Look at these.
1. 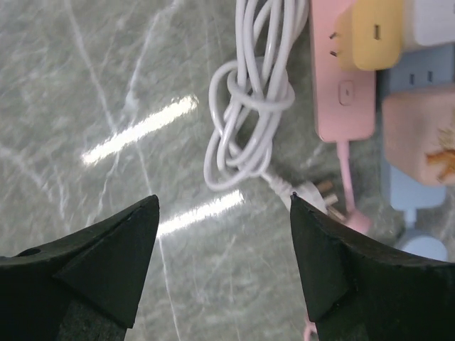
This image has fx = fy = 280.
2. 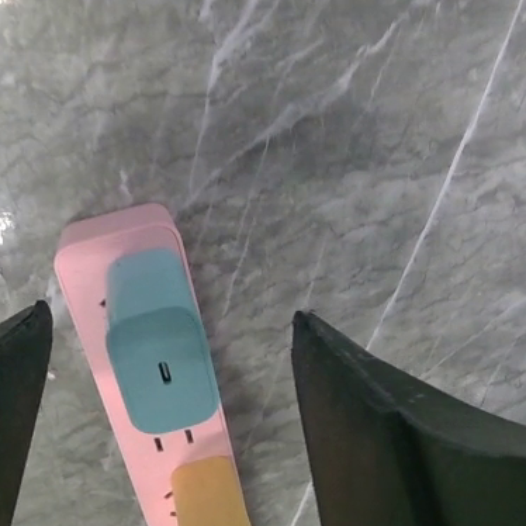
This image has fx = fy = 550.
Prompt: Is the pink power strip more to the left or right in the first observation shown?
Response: right

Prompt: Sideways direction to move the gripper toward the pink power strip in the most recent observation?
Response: left

